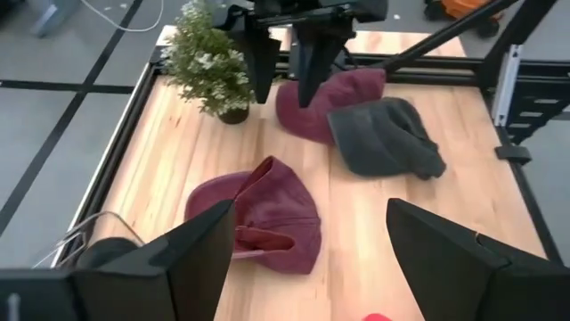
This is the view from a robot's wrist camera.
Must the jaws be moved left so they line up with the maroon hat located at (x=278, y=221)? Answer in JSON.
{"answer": true}
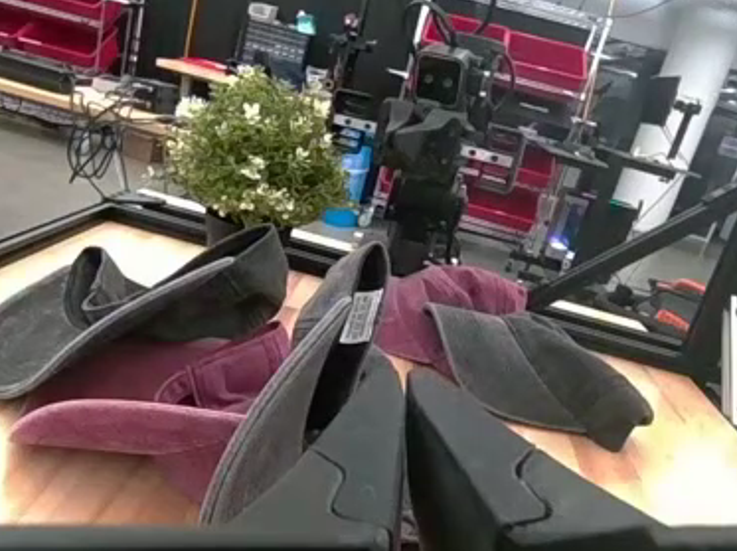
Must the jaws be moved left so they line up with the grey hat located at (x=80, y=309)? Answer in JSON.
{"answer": true}
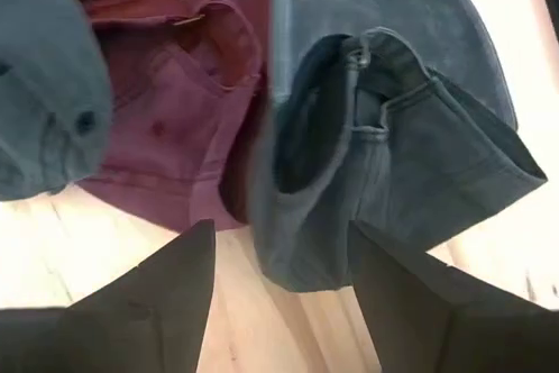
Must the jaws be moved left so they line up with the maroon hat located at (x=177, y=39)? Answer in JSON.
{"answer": true}
